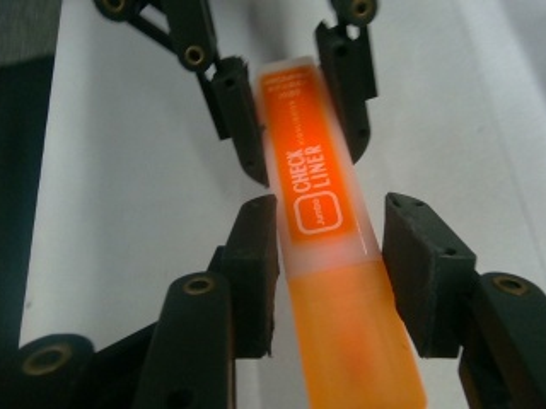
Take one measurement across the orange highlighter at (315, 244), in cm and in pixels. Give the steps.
True span ≈ 2.0 cm
Edges: (282, 254), (370, 229)
Apparent span = √((370 − 282)² + (254 − 229)²) = 91 px
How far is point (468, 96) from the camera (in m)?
0.172
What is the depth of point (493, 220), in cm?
15.2
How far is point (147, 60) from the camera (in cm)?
17.2
